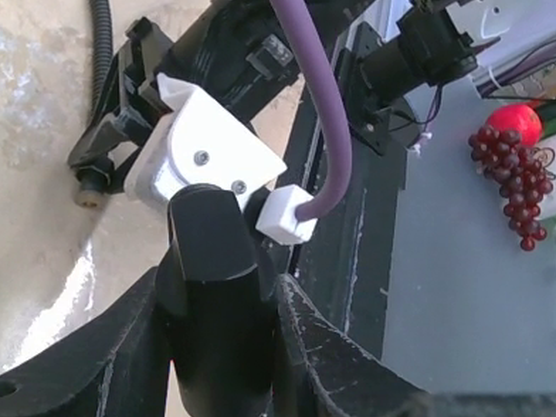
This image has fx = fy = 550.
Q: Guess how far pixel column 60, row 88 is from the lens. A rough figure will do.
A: ~36 centimeters.
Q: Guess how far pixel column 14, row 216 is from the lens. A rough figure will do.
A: ~31 centimeters.
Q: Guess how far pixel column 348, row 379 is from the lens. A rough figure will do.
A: ~8 centimeters.
